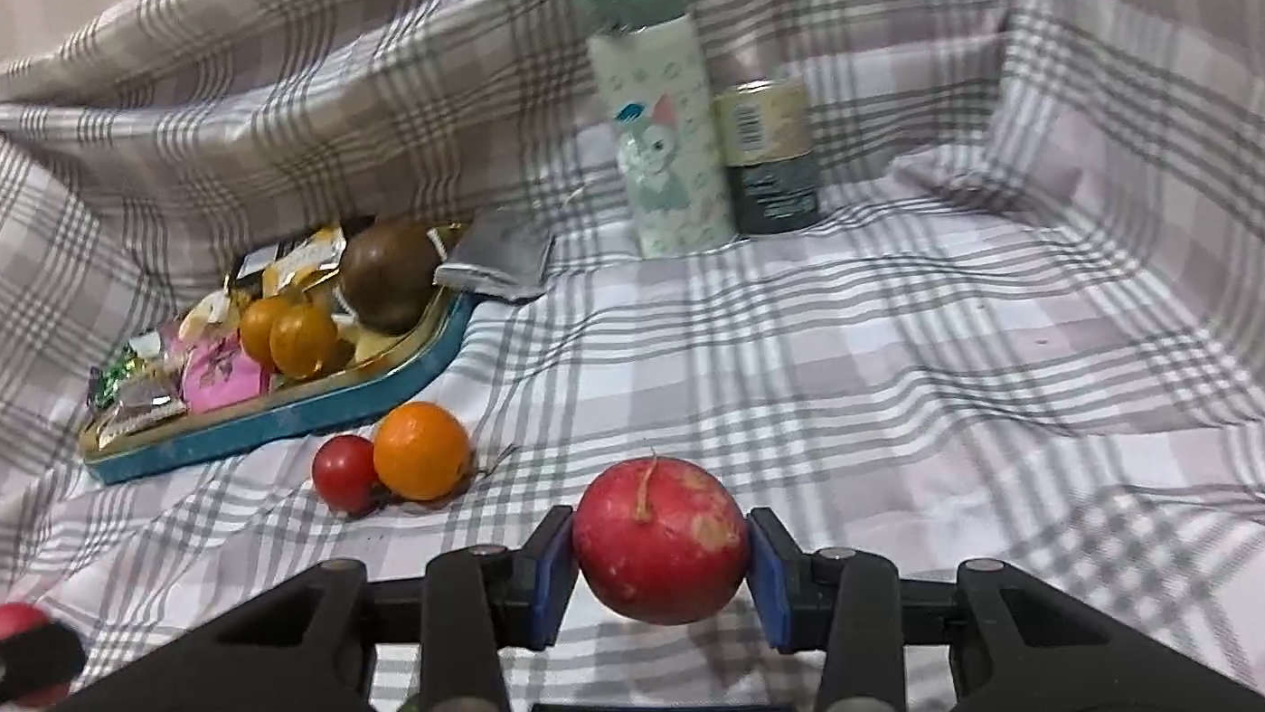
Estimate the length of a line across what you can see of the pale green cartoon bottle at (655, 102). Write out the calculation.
Real span ≈ 6.0 cm
Edges: (609, 115), (709, 89)
Span in pixels = sqrt((709 - 609)^2 + (115 - 89)^2) = 103 px
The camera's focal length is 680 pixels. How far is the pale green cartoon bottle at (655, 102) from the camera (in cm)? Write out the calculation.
Depth = focal length * real span / span in pixels = 680 * 6.0 / 103 = 39.6 cm
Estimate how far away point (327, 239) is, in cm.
45.5
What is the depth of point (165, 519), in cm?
27.0
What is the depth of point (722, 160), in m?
0.402
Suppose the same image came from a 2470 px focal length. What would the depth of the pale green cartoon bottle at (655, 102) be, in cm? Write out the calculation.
Depth = focal length * real span / span in pixels = 2470 * 6.0 / 103 = 143.9 cm
